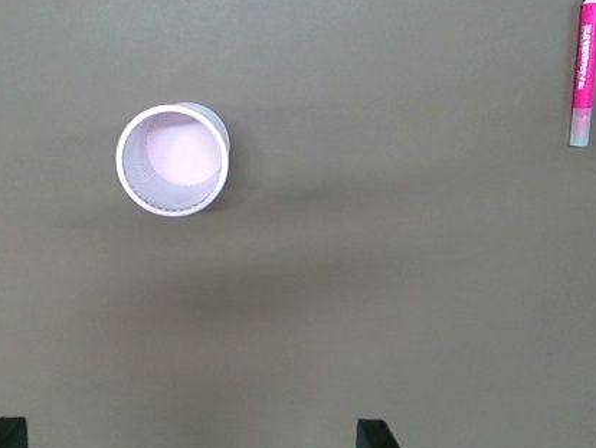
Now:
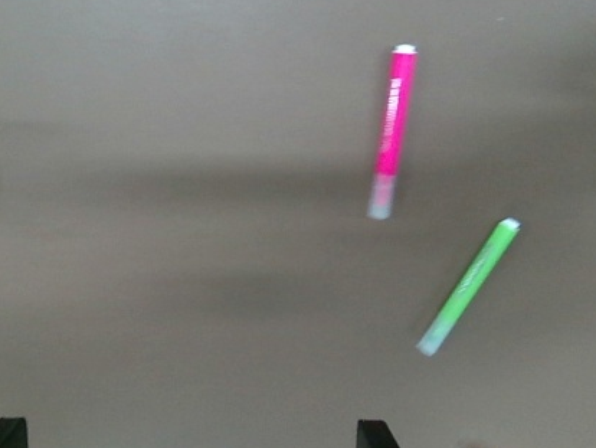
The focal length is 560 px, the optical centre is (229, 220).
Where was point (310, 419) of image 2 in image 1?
[529, 332]
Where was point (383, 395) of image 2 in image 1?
[594, 304]
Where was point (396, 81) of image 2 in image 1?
[587, 27]
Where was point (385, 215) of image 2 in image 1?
[584, 143]
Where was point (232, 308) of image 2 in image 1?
[456, 241]
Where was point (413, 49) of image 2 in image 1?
out of view
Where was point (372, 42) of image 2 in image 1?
[563, 0]
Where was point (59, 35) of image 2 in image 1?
[306, 32]
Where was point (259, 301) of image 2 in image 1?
[479, 232]
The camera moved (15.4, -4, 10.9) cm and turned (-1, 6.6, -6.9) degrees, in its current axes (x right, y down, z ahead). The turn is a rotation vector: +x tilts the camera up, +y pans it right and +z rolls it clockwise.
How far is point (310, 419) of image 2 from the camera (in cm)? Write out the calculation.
Match in image 1: (529, 332)
Lens distortion: small
Without the rotation = (529, 332) rotated by (1, -6.6, 6.9) degrees = (436, 346)
Shift in x = 436 - 310 = 126 px
Pixels from centre = 436 - 229 = 207 px
Depth = (focal length × move right - pixels from centre × move ahead) / shift = (560 × 15.4 - 207 × 10.9) / 126 = (8624 - 2256.3) / 126 = 6367.7 / 126 = 50.5 cm
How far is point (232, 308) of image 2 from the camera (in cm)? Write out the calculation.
Match in image 1: (456, 241)
Lens distortion: small
Without the rotation = (456, 241) rotated by (1, -6.6, 6.9) degrees = (381, 253)
Shift in x = 381 - 232 = 149 px
Pixels from centre = 381 - 229 = 152 px
Depth = (focal length × move right - pixels from centre × move ahead) / shift = (560 × 15.4 - 152 × 10.9) / 149 = (8624 - 1656.8) / 149 = 6967.2 / 149 = 46.8 cm
